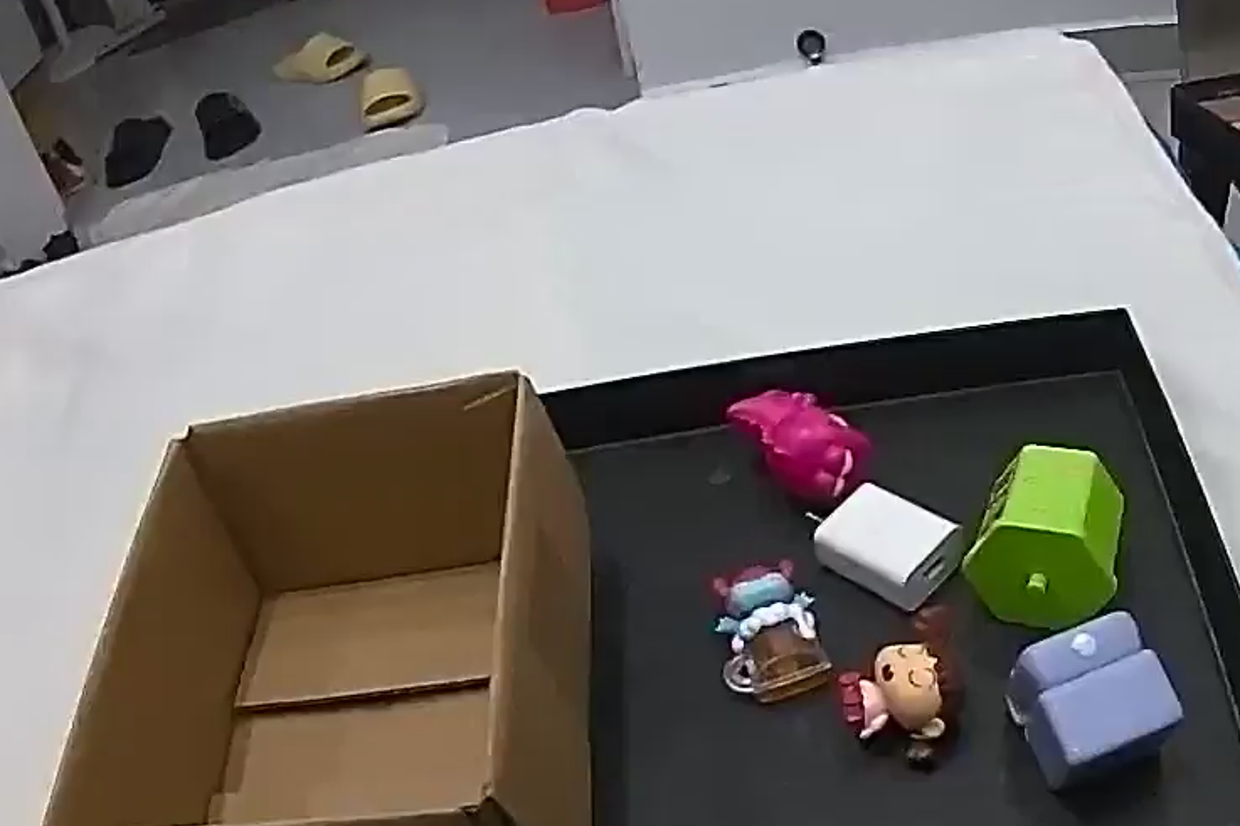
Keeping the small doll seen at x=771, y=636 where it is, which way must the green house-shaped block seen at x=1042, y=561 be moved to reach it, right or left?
left
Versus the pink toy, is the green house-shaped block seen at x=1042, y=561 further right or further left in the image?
right
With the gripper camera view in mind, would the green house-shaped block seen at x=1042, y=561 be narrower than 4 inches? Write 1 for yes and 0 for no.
1
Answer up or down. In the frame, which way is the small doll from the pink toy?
down
